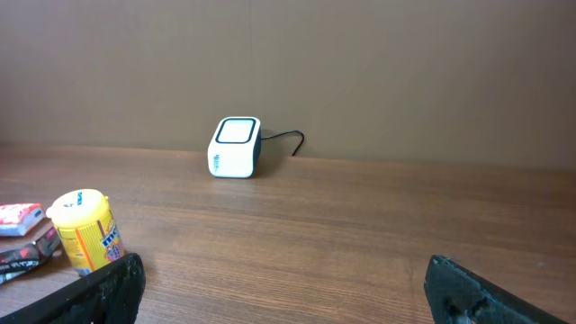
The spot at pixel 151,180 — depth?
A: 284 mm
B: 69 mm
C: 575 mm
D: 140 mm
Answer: C
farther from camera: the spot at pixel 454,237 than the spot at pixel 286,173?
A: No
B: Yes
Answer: A
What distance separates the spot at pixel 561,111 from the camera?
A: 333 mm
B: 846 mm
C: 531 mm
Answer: C
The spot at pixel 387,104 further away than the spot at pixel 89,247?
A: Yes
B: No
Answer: A
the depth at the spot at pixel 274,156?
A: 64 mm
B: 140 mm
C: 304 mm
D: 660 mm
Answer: D
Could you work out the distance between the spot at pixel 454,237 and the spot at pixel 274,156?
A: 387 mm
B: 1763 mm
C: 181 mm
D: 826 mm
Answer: A
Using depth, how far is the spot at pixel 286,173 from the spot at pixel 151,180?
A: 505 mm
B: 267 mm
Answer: B
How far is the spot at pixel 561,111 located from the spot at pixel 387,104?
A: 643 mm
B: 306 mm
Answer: B
